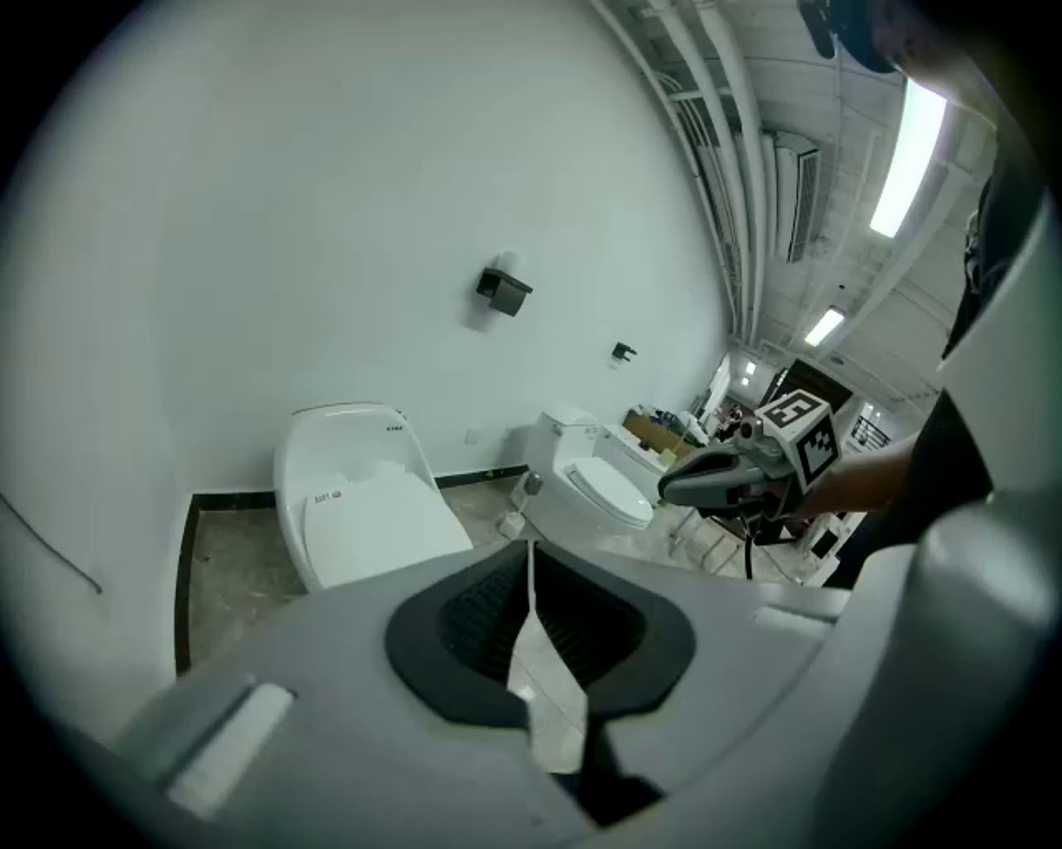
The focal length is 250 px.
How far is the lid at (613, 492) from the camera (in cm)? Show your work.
Physical span ≈ 46.4 cm
Edges: (574, 461), (649, 521)
Apparent span = sqrt((649 - 574)^2 + (521 - 461)^2) = 96 px
Depth = focal length * physical span / apparent span = 250 * 46.4 / 96 = 120.8 cm
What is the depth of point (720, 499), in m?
0.22
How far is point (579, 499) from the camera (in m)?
1.14
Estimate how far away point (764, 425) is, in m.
0.23
